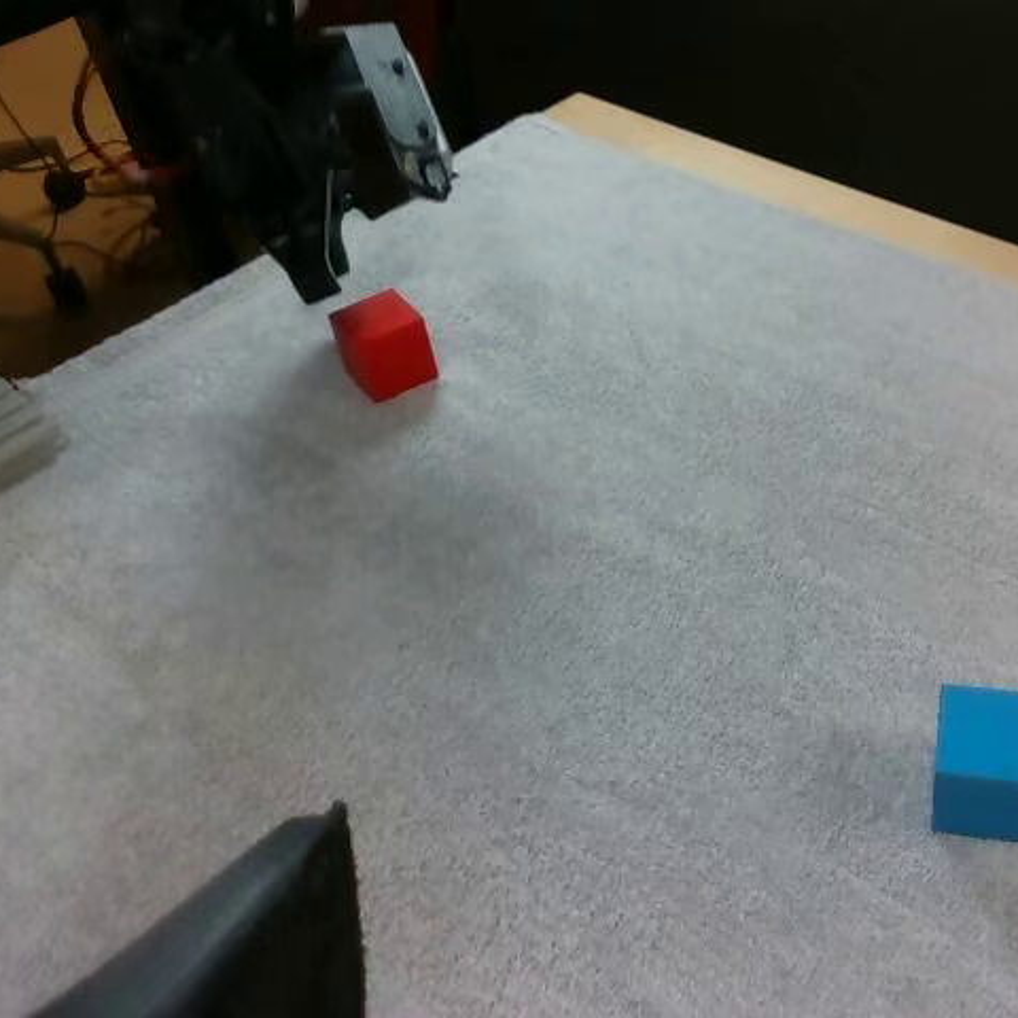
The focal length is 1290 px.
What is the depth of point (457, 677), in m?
0.557
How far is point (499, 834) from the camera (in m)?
0.498
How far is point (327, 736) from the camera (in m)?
0.540
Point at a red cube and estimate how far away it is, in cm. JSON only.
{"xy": [382, 340], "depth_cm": 67.6}
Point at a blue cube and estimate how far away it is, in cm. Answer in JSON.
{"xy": [991, 779], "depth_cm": 45.6}
